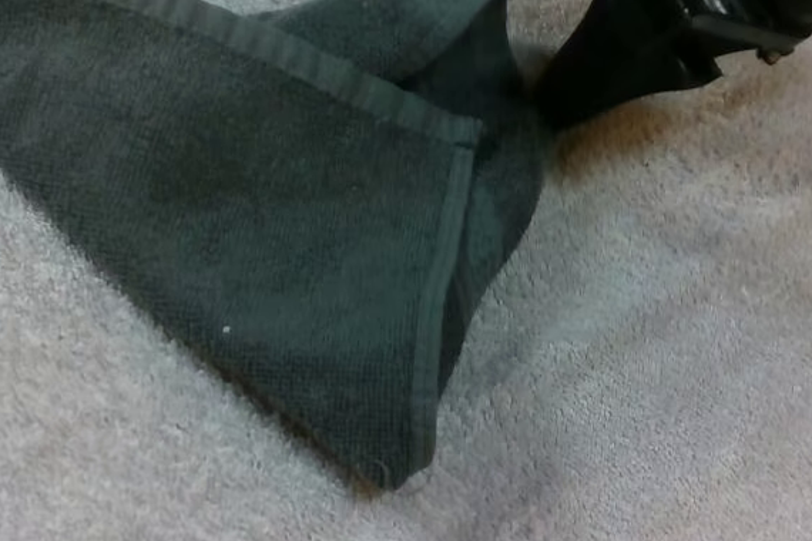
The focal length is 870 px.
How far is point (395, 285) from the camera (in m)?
0.31
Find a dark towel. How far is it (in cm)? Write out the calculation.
Pixel: (304, 181)
Edges: (43, 209), (532, 209)
Size in the image = 532 - 43 = 489 px
Physical size: about 18.1 cm
Depth = focal length * physical size / size in the image = 870 * 18.1 / 489 = 32.2 cm
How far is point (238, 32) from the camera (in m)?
0.33
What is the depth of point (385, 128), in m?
0.34
